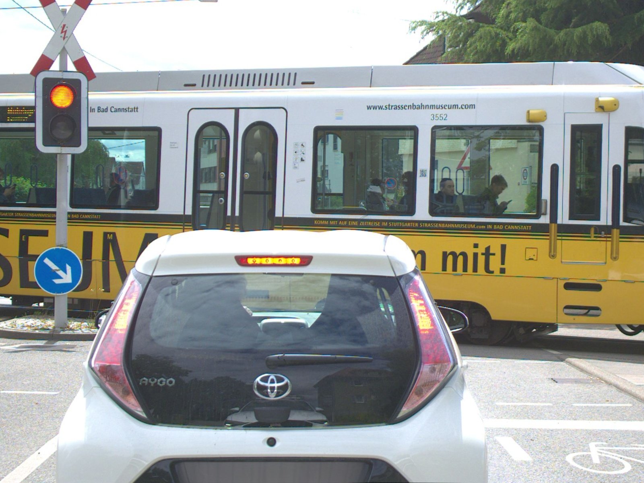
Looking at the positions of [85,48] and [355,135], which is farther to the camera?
[355,135]

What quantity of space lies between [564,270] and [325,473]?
1290 cm

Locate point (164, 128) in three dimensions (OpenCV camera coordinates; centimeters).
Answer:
(-225, -160, 1967)

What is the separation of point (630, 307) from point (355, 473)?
12.8 m

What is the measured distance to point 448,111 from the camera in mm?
17991

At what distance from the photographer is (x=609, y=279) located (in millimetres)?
17184

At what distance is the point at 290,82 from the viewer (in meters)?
19.2

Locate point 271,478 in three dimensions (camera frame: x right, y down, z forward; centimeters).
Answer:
(-18, 84, 494)

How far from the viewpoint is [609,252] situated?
56.3ft

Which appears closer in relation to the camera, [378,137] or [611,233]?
[611,233]

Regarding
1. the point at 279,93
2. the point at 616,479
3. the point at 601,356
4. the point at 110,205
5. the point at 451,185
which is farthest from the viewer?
the point at 110,205

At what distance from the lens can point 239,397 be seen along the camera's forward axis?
492 cm

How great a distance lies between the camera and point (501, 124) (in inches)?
694

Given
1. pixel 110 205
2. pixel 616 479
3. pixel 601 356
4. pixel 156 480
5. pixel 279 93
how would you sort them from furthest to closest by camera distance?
pixel 110 205, pixel 279 93, pixel 601 356, pixel 616 479, pixel 156 480

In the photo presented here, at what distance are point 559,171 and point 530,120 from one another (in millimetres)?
1640

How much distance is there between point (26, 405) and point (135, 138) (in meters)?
11.8

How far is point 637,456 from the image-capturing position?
9191 millimetres

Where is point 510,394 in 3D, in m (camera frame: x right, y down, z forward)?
(1.73, 1.40, 12.69)

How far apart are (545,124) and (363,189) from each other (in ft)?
13.3

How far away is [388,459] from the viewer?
16.2ft

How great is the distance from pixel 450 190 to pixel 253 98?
3316 mm

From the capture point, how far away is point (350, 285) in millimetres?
5227

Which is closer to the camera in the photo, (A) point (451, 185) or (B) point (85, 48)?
(B) point (85, 48)
